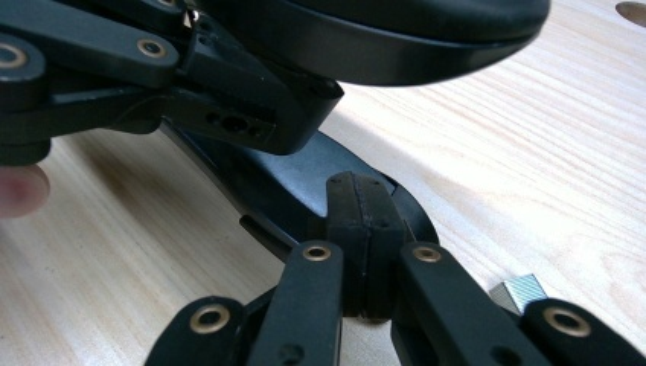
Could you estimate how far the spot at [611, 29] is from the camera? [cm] 24.4cm
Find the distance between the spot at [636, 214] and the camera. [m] 0.144m
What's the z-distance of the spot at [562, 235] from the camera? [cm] 13.5cm
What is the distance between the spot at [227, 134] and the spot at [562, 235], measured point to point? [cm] 13.7cm
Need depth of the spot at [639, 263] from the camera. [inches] 5.1in
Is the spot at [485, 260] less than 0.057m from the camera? no
